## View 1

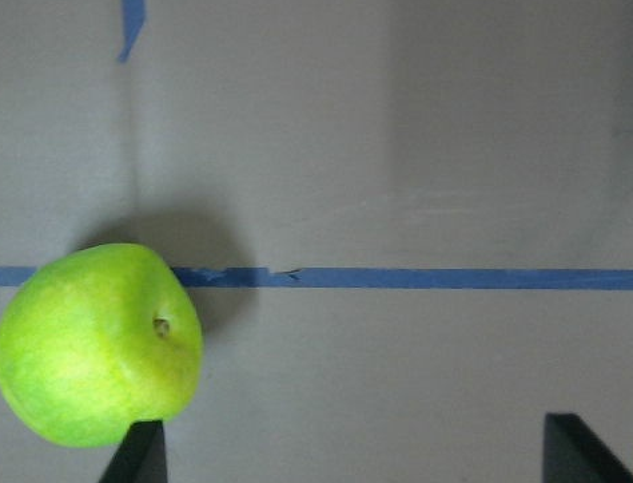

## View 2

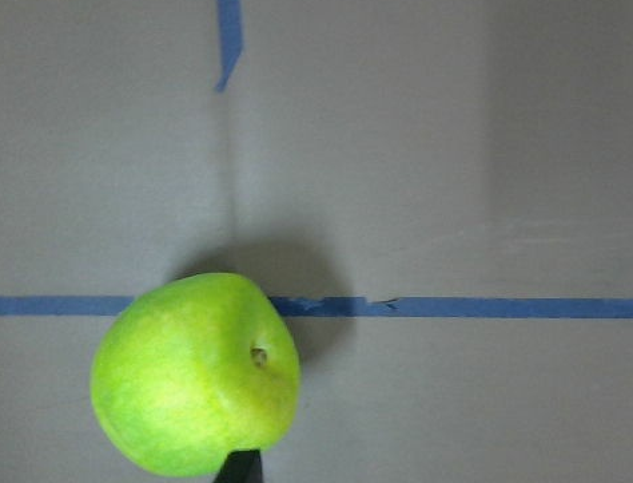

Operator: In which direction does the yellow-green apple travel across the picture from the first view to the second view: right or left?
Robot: Right
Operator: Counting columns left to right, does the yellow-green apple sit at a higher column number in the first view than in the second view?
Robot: No
